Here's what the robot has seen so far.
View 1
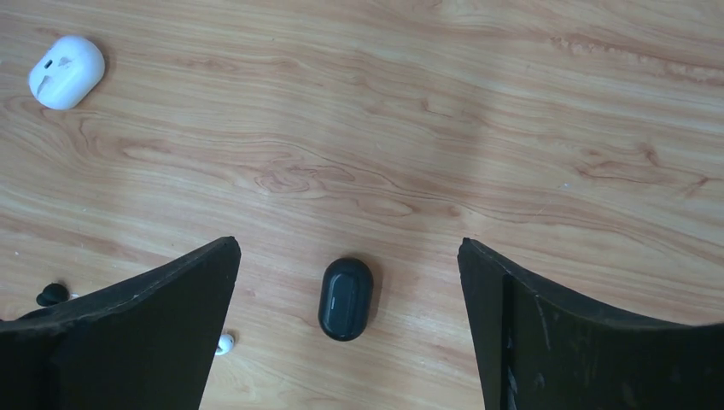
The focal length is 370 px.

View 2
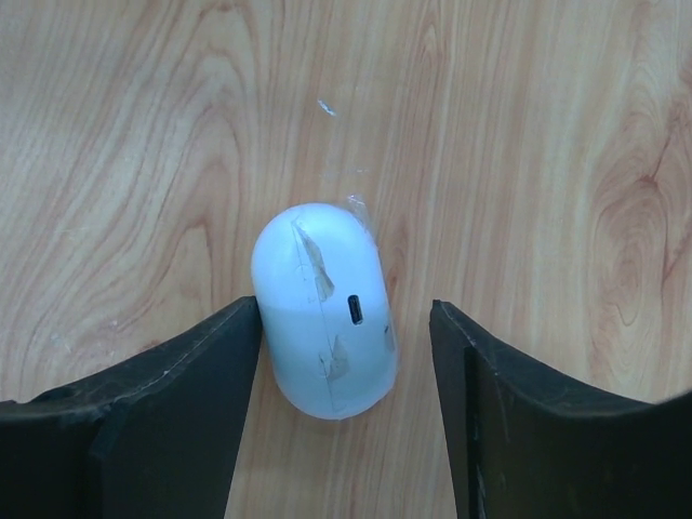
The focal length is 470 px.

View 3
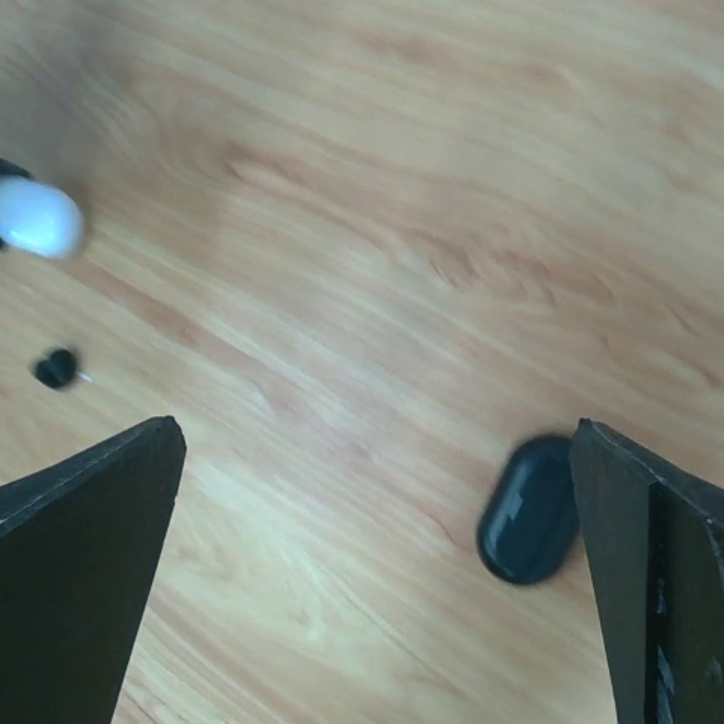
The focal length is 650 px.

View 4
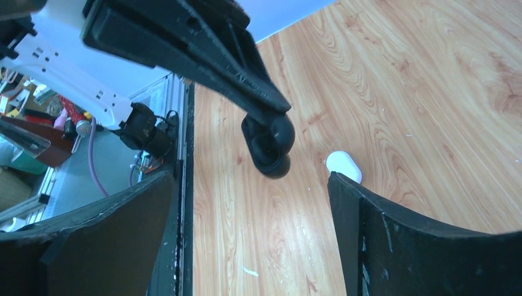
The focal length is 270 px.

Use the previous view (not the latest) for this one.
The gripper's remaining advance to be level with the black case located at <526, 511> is 1.5 inches.
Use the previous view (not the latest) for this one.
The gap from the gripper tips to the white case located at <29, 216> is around 11.5 inches.
